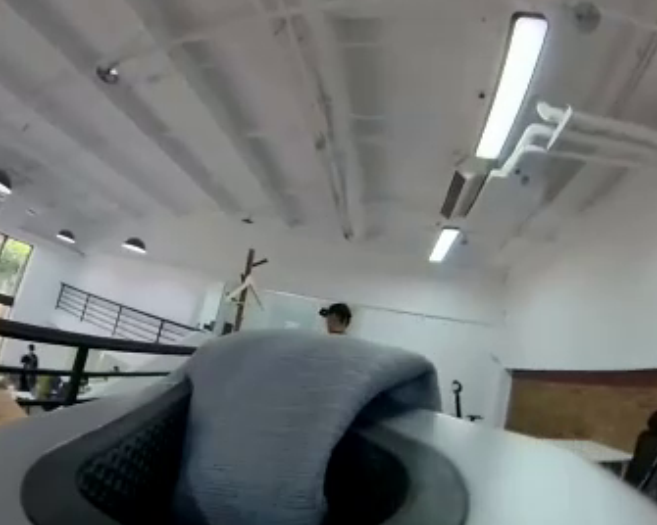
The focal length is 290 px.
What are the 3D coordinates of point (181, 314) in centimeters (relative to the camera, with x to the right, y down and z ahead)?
(-310.6, 118.8, 583.5)

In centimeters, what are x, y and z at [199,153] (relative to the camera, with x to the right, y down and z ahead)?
(-203.0, -176.8, 425.3)

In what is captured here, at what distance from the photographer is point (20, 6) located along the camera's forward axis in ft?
4.193

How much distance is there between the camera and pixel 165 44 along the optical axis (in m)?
2.000

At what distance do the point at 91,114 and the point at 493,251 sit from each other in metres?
6.631

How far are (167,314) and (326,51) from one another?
582.1 cm

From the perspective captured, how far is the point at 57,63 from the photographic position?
2.123 meters

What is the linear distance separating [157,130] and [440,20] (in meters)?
3.759

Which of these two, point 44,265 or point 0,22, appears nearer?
point 0,22

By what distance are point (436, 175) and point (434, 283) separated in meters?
2.407

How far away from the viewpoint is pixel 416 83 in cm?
234.4

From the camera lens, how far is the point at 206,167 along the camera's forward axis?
4676mm

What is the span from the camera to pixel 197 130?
144.04 inches

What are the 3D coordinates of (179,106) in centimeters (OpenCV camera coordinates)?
(-184.2, -203.4, 317.3)

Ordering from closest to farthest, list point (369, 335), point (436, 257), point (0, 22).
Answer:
point (0, 22)
point (436, 257)
point (369, 335)

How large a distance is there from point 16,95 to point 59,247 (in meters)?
4.193

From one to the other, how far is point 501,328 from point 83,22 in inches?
283.76

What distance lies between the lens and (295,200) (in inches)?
207.03

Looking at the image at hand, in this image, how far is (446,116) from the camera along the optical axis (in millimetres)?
2671

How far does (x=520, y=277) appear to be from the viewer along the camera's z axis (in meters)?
4.728

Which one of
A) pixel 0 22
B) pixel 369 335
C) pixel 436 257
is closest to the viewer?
pixel 0 22

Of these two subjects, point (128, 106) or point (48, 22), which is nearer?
point (48, 22)

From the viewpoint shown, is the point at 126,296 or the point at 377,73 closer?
the point at 377,73
